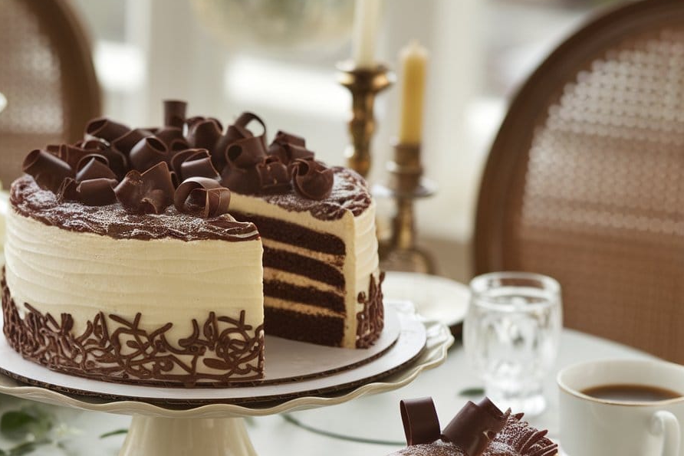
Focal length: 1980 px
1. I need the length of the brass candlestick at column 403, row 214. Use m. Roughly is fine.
Around 0.1m long.
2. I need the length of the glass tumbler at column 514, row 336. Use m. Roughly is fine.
Around 0.1m long.
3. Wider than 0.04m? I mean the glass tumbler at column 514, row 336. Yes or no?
Yes.
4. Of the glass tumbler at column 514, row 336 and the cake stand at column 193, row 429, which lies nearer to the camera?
The cake stand is nearer.
